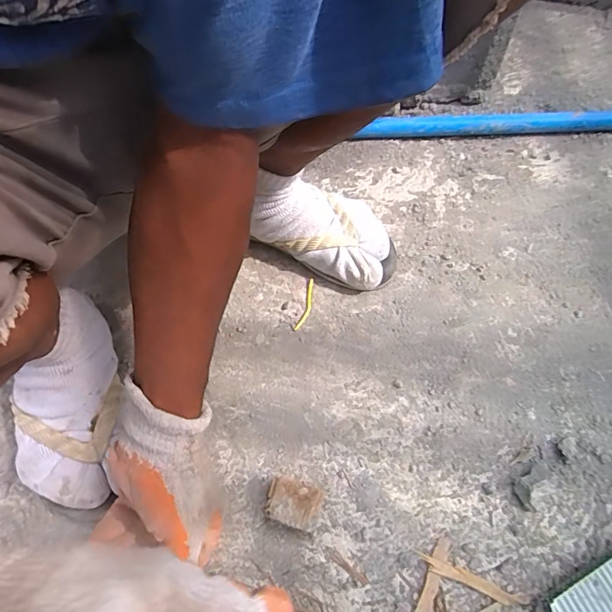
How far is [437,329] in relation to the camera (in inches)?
18.89

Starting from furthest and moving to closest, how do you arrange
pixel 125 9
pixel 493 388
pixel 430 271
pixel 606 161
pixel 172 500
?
pixel 606 161, pixel 430 271, pixel 493 388, pixel 172 500, pixel 125 9

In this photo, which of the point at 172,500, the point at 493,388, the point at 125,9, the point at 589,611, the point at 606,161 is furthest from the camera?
the point at 606,161

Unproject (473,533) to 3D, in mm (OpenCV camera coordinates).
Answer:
(149, 203, 385)

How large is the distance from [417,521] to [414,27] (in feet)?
1.25

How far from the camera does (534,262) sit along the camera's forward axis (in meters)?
0.52

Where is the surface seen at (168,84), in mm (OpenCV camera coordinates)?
(-68, -109, 212)

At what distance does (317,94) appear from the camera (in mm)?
236

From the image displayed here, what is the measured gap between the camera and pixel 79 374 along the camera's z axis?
39.4 centimetres

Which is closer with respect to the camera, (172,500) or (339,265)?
(172,500)

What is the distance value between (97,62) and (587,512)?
508 millimetres

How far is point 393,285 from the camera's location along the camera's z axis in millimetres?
510

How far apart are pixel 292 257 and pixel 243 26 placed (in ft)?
1.16

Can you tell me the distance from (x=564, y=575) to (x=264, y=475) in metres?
0.27

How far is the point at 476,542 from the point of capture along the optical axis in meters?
0.38

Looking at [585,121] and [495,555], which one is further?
[585,121]

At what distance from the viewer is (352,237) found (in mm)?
497

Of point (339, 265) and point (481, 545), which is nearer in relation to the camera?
point (481, 545)

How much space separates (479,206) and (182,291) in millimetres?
434

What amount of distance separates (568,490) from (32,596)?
421 mm

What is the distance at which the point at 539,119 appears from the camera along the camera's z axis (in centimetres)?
60.8

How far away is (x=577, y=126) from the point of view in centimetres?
58.9

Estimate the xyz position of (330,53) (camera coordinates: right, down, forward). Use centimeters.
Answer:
(1.3, -12.9, 22.0)
